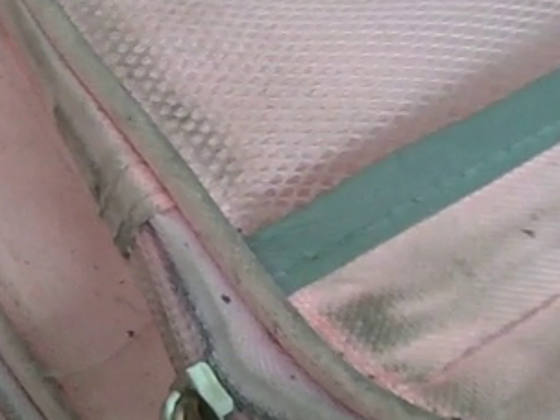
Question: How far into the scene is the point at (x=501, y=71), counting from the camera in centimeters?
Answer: around 12.5 centimeters

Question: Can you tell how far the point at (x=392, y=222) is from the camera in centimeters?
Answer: around 10.4 centimeters

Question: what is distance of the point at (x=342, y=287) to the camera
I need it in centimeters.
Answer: around 10.3 centimeters

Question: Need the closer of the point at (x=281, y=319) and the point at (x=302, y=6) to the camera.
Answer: the point at (x=281, y=319)

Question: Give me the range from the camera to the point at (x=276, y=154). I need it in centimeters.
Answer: around 10.5 centimeters

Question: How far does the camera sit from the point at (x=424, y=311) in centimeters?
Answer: around 10.6 centimeters

